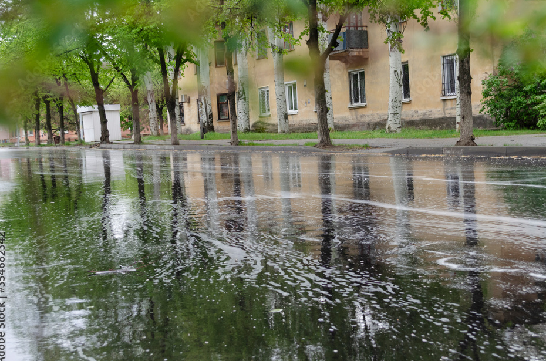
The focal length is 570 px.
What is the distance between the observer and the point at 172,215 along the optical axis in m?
7.11

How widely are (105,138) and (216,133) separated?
27.6 ft

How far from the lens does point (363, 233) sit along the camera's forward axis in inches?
214

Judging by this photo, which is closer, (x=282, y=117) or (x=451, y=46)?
(x=451, y=46)

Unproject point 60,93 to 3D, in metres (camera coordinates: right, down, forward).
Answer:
(-0.63, -0.26, 1.71)

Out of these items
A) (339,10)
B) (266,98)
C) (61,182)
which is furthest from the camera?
(339,10)

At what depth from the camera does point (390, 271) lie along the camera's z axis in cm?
403

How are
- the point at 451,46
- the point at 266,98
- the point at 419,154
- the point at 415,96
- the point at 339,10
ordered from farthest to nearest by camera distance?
the point at 415,96 > the point at 339,10 > the point at 419,154 > the point at 266,98 > the point at 451,46

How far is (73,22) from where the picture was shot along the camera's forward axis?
117 centimetres

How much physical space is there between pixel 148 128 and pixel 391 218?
65.3 metres

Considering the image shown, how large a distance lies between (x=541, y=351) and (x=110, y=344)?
80.0 inches

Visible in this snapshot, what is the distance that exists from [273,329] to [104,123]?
126ft

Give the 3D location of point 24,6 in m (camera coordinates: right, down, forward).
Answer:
(-0.47, -0.33, 1.10)

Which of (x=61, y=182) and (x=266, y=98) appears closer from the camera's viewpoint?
(x=266, y=98)

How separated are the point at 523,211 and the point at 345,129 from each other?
1043 inches

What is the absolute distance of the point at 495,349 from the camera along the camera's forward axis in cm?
259

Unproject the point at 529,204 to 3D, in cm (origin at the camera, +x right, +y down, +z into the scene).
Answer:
(304, 29, 675)

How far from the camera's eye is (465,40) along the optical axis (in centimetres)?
427

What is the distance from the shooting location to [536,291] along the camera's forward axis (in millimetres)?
3449

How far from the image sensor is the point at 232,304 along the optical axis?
11.2ft

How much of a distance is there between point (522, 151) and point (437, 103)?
13202 millimetres

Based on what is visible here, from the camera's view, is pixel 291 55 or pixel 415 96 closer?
pixel 291 55

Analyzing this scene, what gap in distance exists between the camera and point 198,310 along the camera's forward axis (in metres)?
3.32
